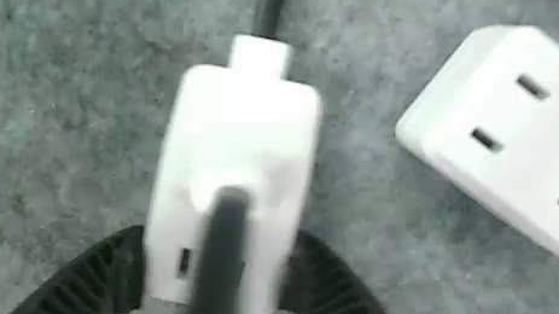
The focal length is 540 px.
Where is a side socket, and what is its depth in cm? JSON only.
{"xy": [518, 135], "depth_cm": 9.9}
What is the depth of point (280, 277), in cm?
11.0
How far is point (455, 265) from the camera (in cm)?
12.5
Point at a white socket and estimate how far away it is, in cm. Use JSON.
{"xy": [239, 132], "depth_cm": 10.4}
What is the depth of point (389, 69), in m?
0.12
